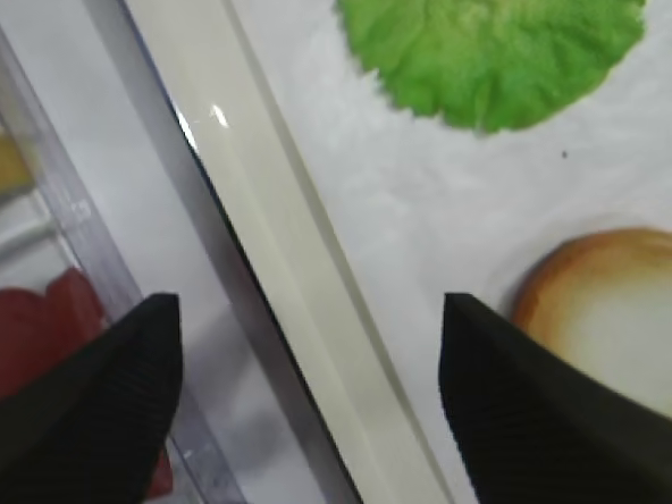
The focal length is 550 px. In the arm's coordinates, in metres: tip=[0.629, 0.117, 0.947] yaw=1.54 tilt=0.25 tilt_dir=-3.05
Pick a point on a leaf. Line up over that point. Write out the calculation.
Leaf: pixel (490, 26)
Spot straight below the gripper: (318, 242)
Offset right in the picture: about 0.064 m
Offset up in the picture: about 0.083 m
Picture right, in the arm's axes = (cos(yaw), sin(yaw)) = (cos(1.54), sin(1.54)) = (0.031, 1.000)
Picture up, in the arm's axes = (-sin(yaw), cos(yaw)) = (-1.000, 0.031)
Move = offset right * picture right + offset up * picture up = 0.064 * (0.031, 1.000) + 0.083 * (-1.000, 0.031) = (-0.081, 0.067) m
New position = tip + move = (0.629, 0.117) + (-0.081, 0.067) = (0.548, 0.184) m
Distance to move = sqrt((-0.081)^2 + 0.067^2) = 0.105 m
Lined up already (within 0.02 m)? 0.105 >= 0.02, so no
